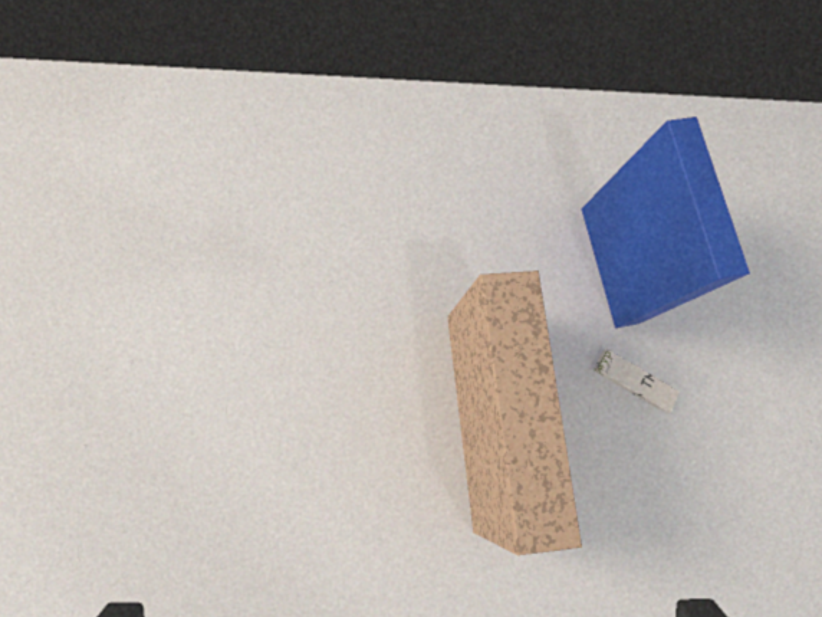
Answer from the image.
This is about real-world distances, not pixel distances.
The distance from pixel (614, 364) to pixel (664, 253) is 9.2 cm.
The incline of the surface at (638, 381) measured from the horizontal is 1°.
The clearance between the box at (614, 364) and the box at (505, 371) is 6.5 cm.
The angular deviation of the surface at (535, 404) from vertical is 90°.
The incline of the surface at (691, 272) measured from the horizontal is 90°.
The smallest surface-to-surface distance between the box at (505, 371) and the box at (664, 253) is 8.4 cm.
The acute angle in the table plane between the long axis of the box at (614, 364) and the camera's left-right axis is 30°.
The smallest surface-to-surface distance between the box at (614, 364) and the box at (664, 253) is 1.8 cm.
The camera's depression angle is 74°.
